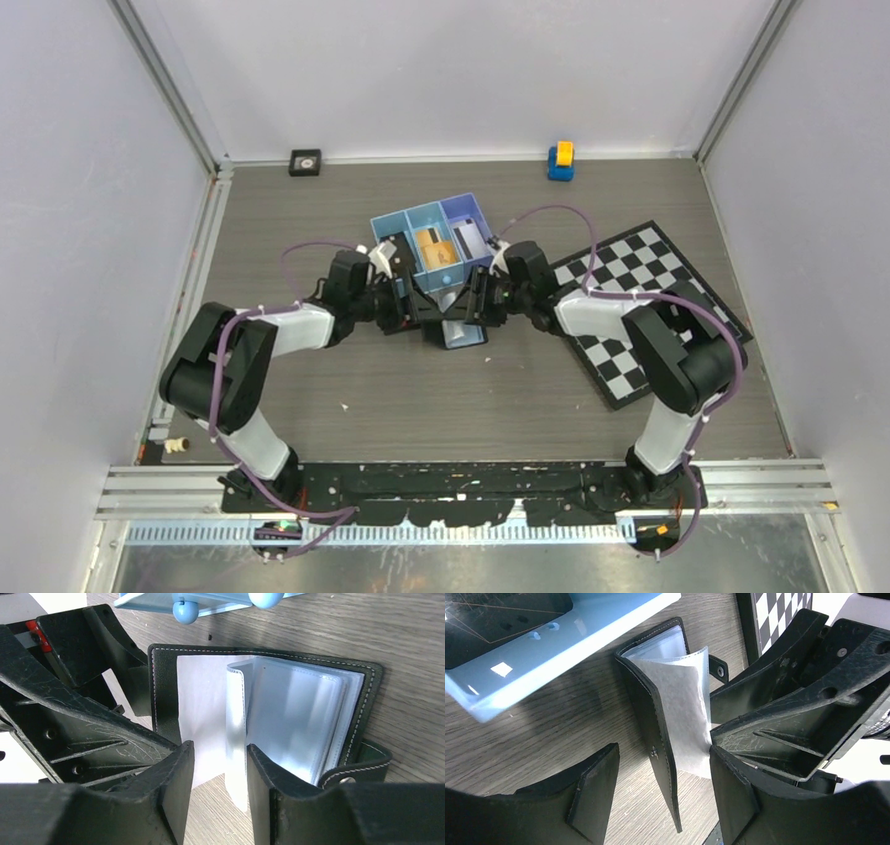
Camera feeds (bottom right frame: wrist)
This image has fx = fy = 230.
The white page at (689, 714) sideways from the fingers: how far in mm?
16 to the right

